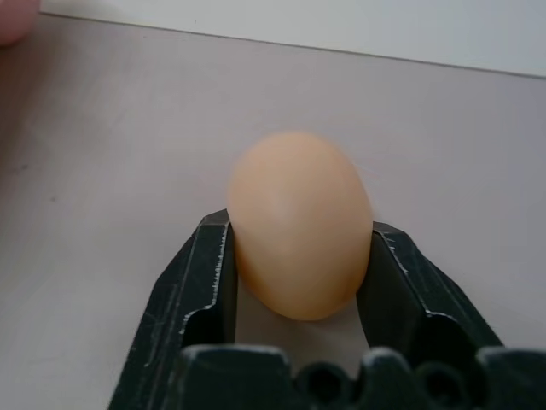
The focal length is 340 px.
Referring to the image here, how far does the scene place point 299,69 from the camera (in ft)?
0.48

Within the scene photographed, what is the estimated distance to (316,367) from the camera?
0.197 ft

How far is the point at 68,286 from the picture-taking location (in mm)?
96

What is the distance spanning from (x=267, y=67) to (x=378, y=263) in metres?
0.10

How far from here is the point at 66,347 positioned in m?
0.09

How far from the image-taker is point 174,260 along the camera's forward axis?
0.07m

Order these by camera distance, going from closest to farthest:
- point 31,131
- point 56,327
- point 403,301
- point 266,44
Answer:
point 403,301 < point 56,327 < point 31,131 < point 266,44

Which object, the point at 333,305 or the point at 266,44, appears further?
the point at 266,44

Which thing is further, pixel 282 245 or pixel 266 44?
pixel 266 44

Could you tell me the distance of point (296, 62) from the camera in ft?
0.49

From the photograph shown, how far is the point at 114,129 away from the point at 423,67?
0.461 feet

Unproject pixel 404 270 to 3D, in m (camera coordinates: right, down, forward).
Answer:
(0.028, 0.013, 0.068)

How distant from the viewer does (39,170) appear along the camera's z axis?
111mm

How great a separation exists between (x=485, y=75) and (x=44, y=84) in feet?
0.64

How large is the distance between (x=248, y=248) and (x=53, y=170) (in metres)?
0.08

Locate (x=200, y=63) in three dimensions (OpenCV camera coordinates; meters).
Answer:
(-0.029, -0.060, 0.142)

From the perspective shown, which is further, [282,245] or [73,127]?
[73,127]

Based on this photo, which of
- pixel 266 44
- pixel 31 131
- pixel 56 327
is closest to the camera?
pixel 56 327

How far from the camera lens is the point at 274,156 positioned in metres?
0.08

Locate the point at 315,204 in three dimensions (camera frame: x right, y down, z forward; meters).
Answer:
(0.010, 0.000, 0.076)

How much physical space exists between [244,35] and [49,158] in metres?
0.10

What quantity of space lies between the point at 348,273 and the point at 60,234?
0.09m

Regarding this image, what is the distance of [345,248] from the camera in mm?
76
